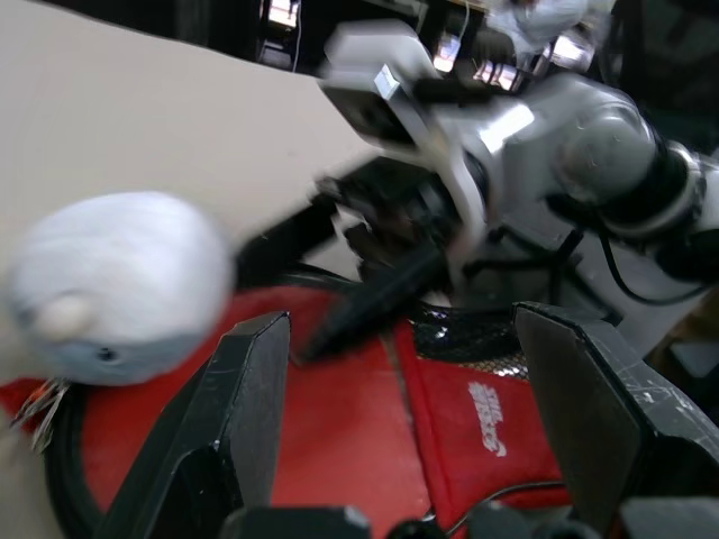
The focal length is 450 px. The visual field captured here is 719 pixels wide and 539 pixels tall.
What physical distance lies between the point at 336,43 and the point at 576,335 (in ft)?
0.48

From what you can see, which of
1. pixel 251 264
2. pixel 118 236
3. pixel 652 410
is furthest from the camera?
pixel 251 264

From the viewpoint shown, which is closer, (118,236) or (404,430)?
(118,236)

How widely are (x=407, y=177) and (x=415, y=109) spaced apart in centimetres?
3.2

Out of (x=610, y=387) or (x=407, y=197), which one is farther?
(x=407, y=197)

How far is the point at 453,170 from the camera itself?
18.2 centimetres

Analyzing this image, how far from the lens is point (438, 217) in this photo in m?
0.19

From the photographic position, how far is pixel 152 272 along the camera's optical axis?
0.15 metres

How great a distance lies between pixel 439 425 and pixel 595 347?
0.512 ft

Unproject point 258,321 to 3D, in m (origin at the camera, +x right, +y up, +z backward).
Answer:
(-0.021, -0.010, -0.091)

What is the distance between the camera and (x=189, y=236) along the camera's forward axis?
16.9cm

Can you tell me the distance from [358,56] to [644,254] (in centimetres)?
24.7

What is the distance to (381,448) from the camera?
0.669 ft

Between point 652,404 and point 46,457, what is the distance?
198 millimetres

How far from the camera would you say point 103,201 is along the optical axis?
164 mm

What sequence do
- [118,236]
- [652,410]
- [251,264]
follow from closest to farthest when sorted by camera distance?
[652,410] → [118,236] → [251,264]

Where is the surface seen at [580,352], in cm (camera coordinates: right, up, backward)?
(3.8, -1.4, -7.6)

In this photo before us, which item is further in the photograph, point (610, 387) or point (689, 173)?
point (689, 173)

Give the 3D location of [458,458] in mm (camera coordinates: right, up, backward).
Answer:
(46, -87, -206)

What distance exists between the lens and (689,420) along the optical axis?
0.06 metres

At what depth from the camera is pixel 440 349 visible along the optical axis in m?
0.26

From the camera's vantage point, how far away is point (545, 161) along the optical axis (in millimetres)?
242

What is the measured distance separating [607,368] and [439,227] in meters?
0.13
